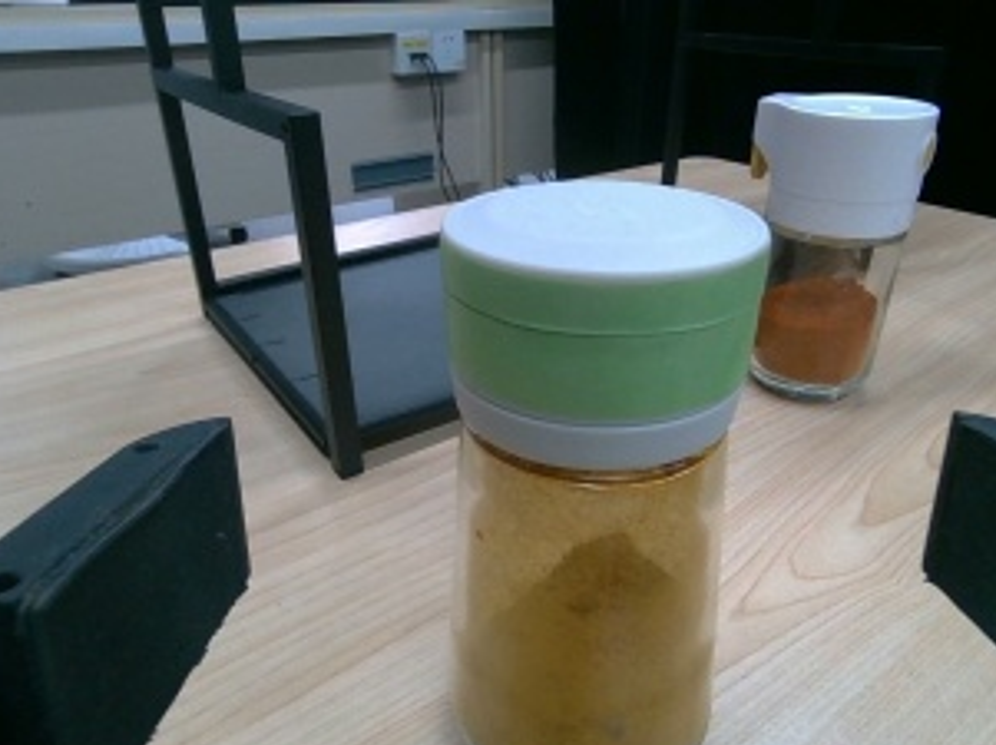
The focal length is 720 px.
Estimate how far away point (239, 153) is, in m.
1.627
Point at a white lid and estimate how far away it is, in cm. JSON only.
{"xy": [845, 144], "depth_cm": 30.1}
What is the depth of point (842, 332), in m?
0.345
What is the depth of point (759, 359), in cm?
37.4
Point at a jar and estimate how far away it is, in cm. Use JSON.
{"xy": [600, 273], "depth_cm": 11.5}
